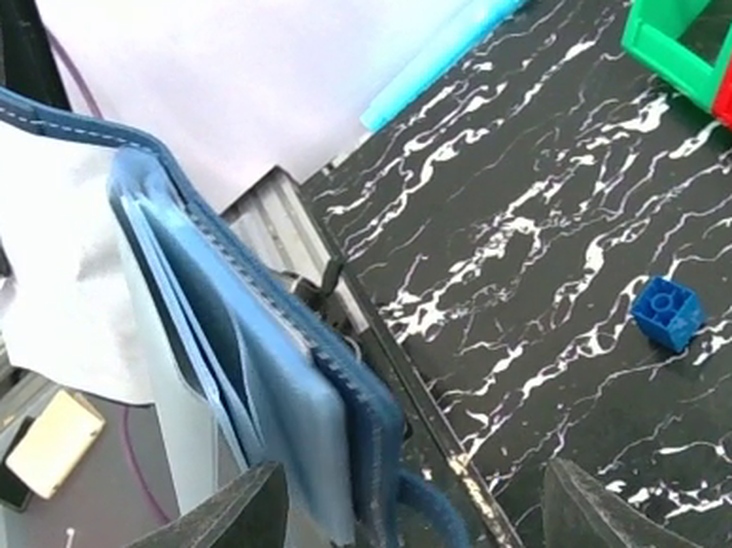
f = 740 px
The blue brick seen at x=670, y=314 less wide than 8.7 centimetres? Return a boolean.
True
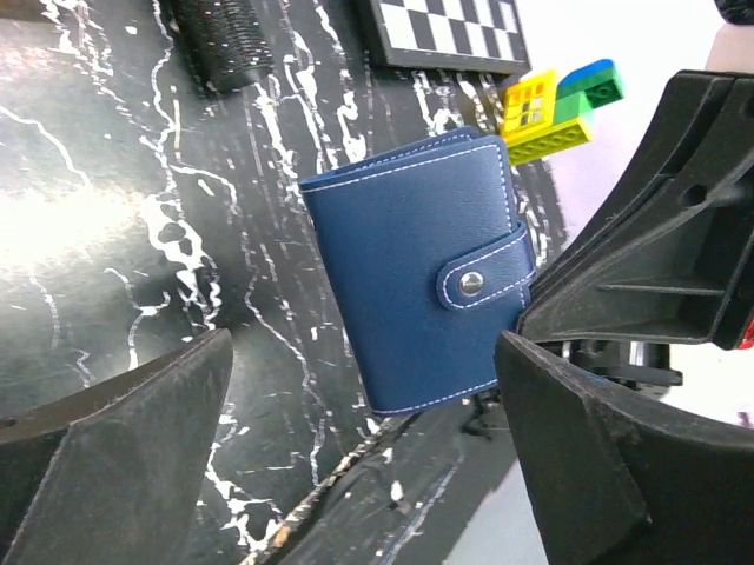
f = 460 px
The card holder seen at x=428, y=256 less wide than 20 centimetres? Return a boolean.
True
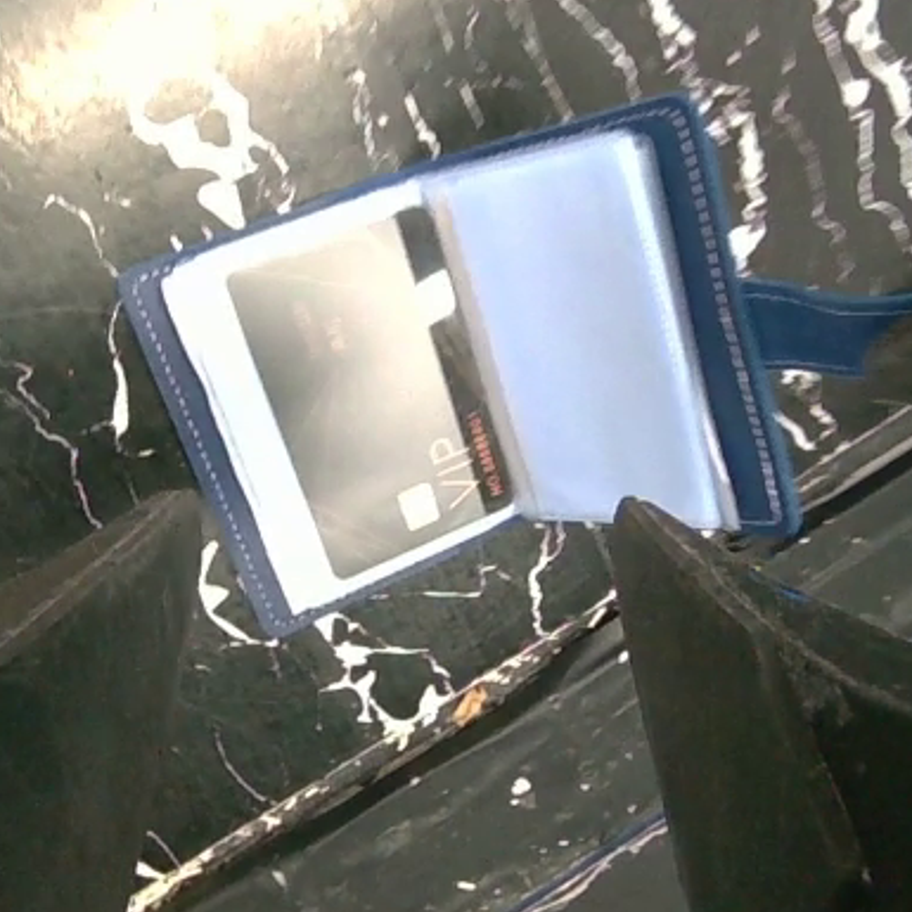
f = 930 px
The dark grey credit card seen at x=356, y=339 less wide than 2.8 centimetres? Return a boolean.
False
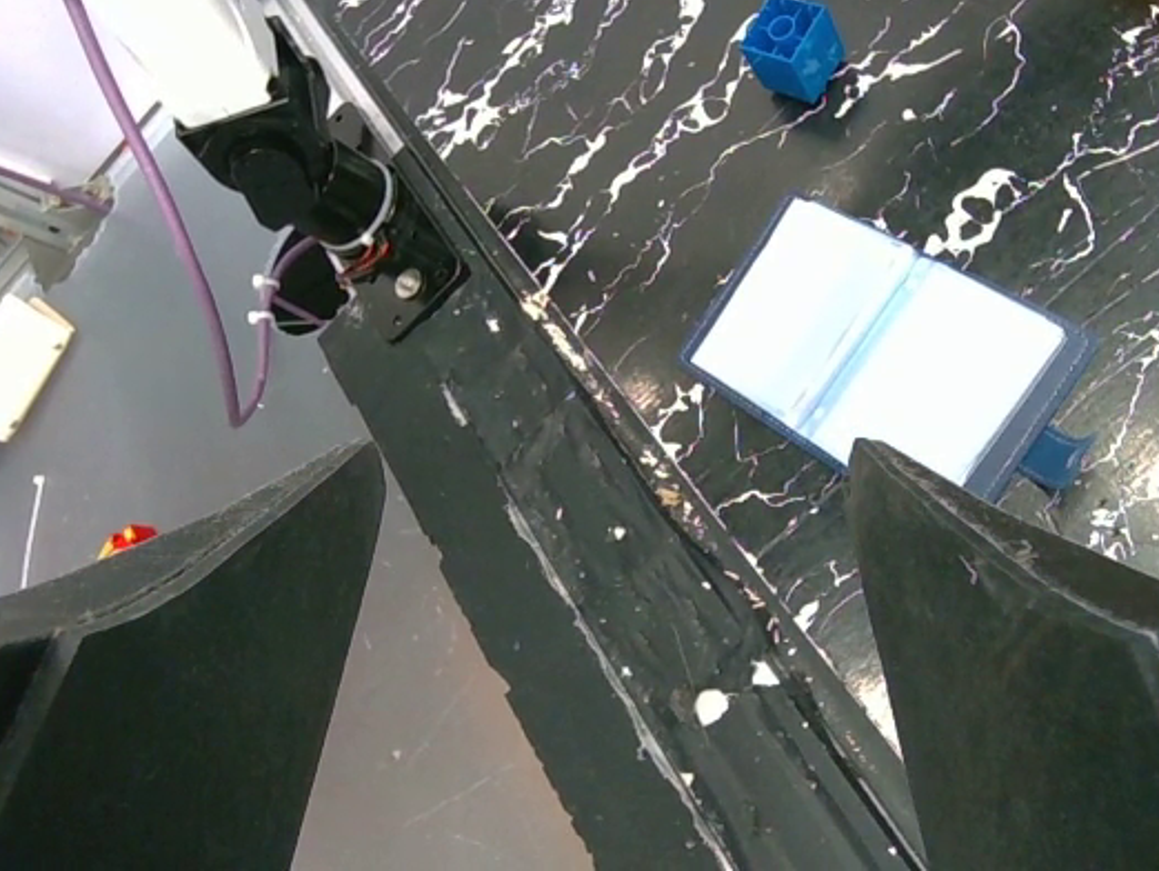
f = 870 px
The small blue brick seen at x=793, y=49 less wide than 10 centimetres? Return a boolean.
True
